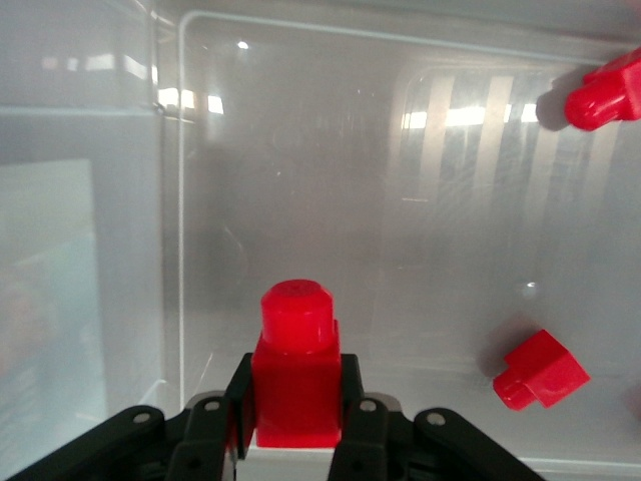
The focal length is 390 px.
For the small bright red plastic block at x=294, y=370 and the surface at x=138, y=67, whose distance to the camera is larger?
surface at x=138, y=67
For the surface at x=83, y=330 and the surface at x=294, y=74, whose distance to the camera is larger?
surface at x=83, y=330
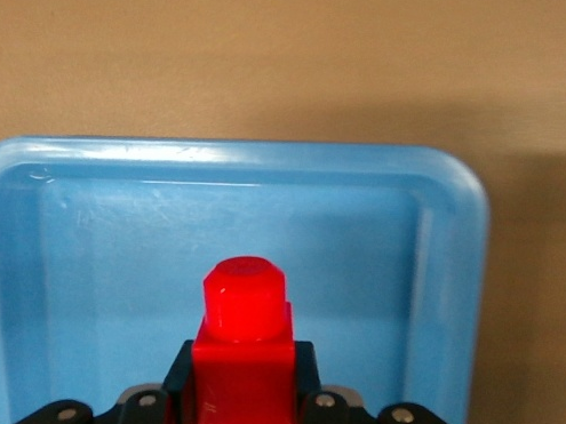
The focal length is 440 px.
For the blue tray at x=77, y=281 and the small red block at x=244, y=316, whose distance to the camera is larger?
blue tray
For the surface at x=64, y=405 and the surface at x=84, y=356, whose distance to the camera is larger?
surface at x=84, y=356
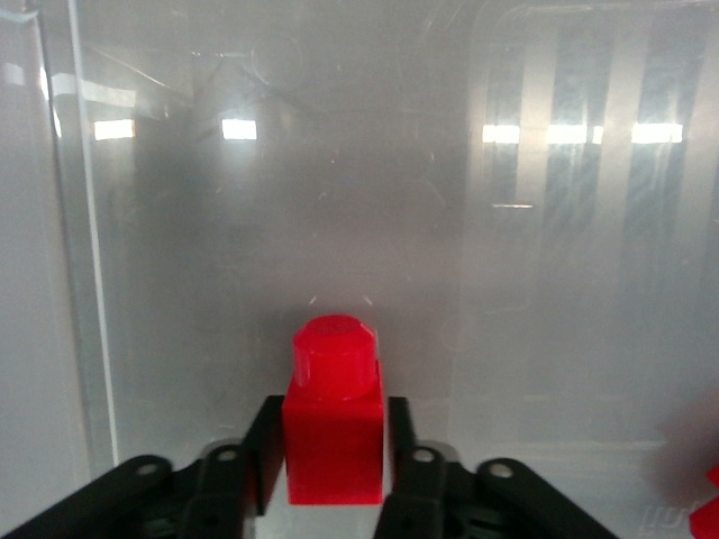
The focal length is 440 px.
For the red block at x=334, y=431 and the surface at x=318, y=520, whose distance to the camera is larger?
surface at x=318, y=520
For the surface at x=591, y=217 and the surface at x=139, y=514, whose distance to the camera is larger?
surface at x=591, y=217
